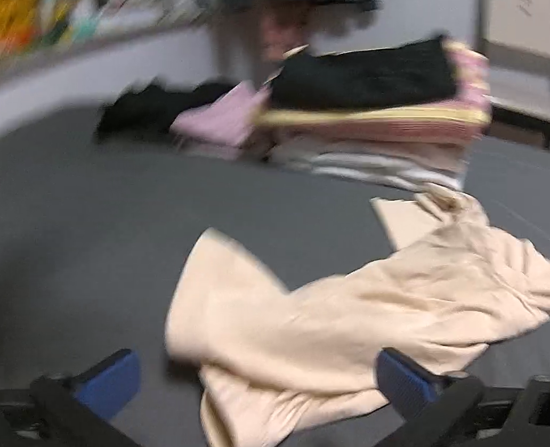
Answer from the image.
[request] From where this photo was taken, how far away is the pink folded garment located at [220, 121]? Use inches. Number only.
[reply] 19.7
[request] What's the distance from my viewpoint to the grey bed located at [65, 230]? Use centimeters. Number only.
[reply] 37.1
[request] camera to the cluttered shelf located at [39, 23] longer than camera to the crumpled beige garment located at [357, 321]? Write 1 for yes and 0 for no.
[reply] 1
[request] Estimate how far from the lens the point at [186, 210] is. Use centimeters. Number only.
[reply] 39.0
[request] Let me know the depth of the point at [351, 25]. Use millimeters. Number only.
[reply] 1485
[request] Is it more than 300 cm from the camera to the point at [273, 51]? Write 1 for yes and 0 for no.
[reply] 0
